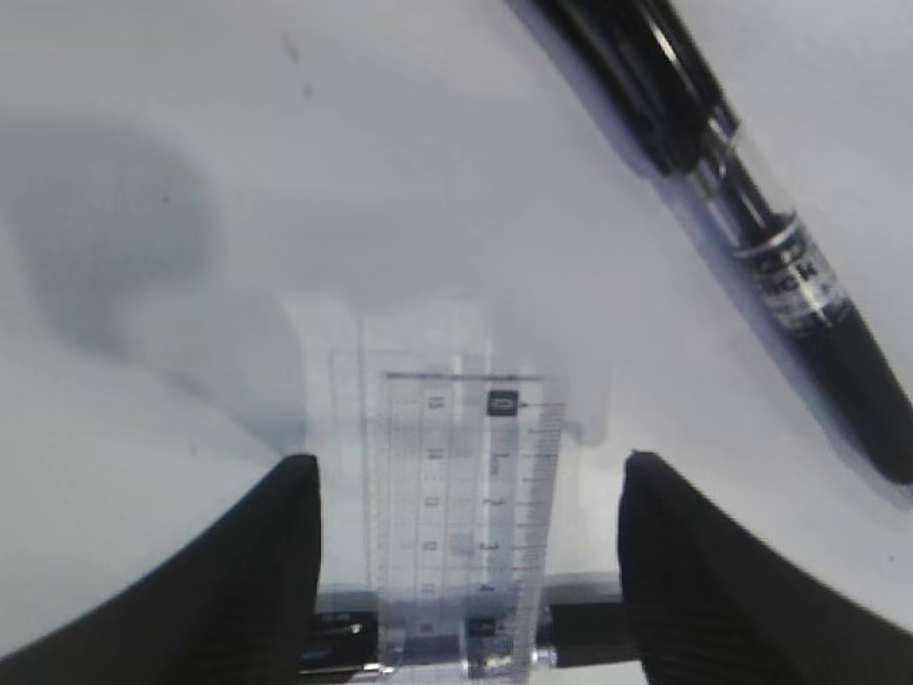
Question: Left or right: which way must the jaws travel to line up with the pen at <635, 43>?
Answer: It's right for the pen at <635, 43>.

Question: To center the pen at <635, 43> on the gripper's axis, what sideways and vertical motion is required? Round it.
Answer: Shift 2 cm to the right and 7 cm up.

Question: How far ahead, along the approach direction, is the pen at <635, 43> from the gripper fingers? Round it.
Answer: About 1 cm.

